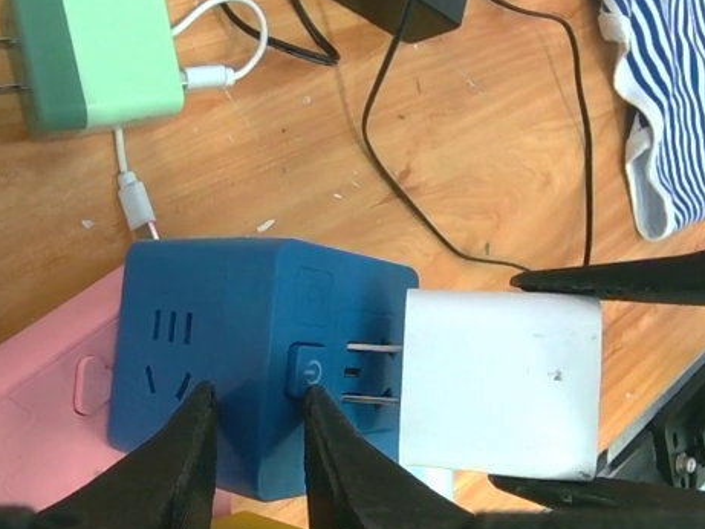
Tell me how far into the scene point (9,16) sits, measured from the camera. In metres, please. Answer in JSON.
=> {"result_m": 0.177}
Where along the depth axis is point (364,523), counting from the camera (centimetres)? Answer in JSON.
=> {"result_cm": 7.2}
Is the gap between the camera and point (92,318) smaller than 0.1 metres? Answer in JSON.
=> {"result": false}
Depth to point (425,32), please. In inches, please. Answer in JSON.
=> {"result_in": 11.5}
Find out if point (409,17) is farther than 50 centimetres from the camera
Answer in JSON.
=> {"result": false}
